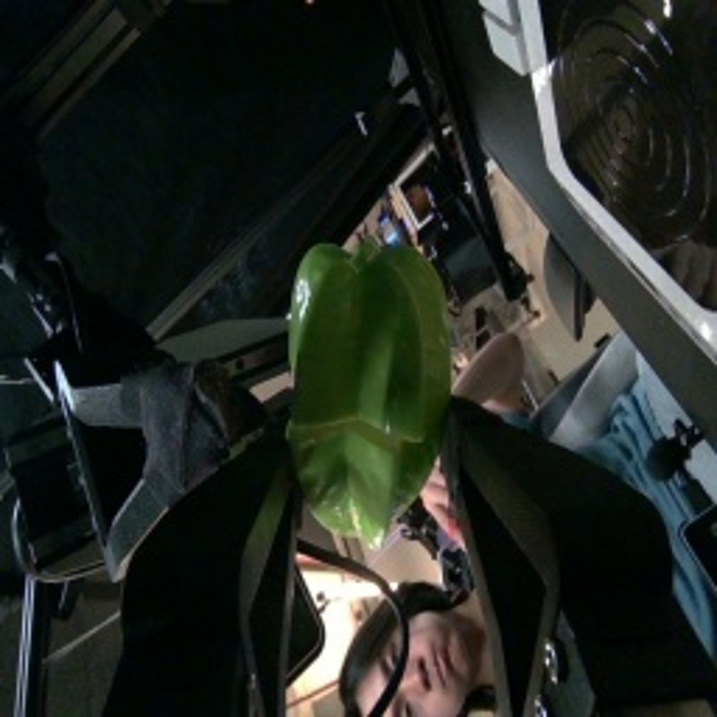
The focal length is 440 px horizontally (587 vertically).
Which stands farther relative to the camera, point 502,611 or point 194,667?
point 502,611

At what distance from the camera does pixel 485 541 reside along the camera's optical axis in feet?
0.374

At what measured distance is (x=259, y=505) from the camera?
0.275 ft

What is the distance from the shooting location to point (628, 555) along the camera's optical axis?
7.1 cm

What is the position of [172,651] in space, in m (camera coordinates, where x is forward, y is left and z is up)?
(0.070, 0.030, -0.035)

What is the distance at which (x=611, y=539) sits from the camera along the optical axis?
72 millimetres

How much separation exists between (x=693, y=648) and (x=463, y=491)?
0.061 metres

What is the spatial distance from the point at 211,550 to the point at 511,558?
7.4 cm

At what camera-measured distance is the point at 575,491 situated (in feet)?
0.265

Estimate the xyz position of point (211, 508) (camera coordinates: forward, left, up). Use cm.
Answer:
(8.4, 2.9, -2.2)

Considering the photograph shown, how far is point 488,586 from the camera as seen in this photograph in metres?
0.108

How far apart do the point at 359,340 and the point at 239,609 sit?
0.055 meters

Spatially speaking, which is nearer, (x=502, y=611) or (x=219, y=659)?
(x=219, y=659)

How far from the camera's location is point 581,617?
71 mm

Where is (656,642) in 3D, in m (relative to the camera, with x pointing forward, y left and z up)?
(0.067, -0.046, -0.033)

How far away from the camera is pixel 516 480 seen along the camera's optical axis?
9.0cm

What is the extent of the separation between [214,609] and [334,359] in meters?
0.051

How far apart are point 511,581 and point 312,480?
0.053 metres

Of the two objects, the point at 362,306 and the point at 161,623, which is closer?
the point at 161,623

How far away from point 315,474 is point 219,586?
4.4 cm

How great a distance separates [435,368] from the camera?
0.109m
